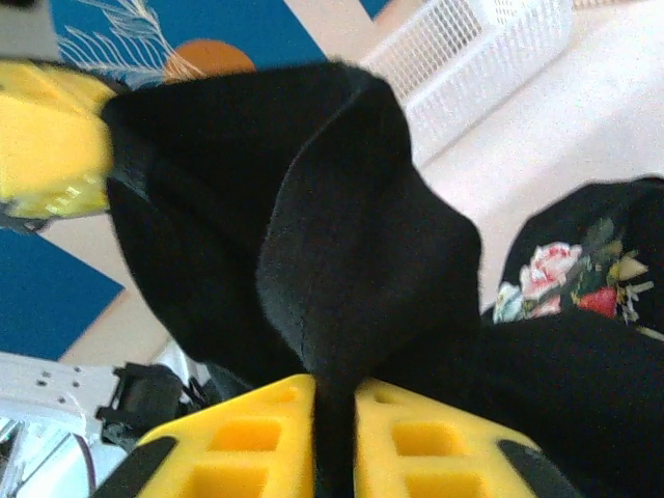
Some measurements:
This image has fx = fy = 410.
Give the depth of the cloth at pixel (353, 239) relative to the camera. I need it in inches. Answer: 3.3in
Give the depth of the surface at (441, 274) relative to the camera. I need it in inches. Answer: 3.5in
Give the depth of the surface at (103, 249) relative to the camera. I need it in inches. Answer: 26.2in
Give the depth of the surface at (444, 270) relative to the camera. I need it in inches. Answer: 3.5in
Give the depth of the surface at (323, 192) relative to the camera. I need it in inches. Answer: 3.4in
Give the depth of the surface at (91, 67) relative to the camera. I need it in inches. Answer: 22.6in
